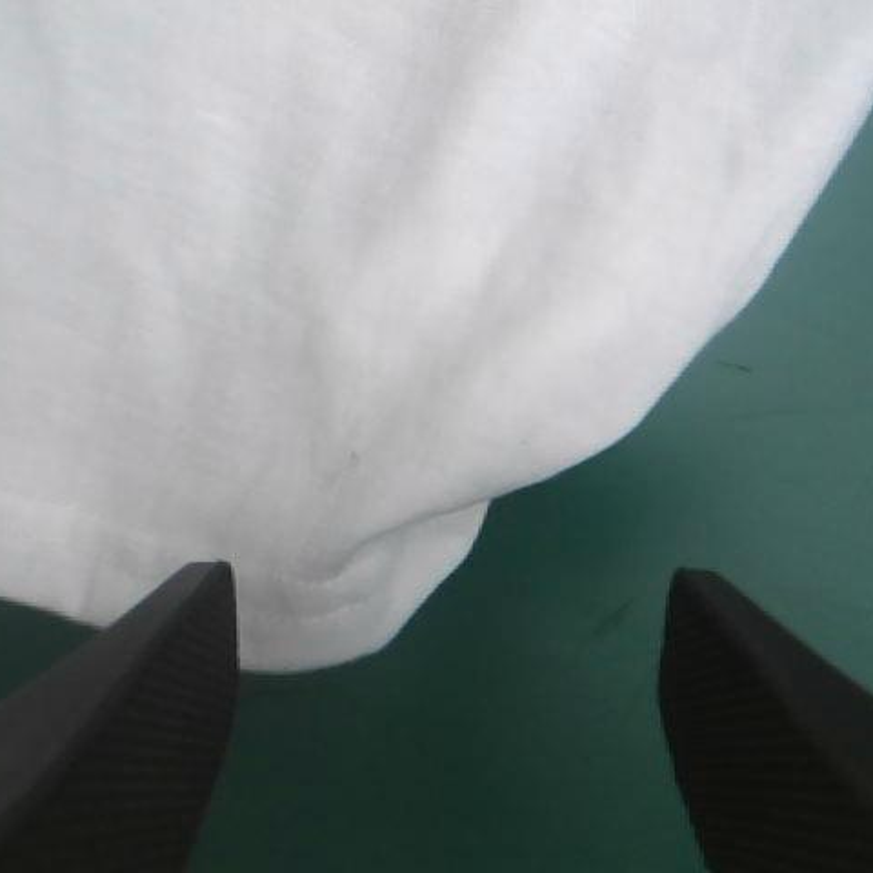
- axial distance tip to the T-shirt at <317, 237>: 53mm.
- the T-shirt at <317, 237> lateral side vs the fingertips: Left.
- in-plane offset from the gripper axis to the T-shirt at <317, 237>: 23mm left and 43mm up.
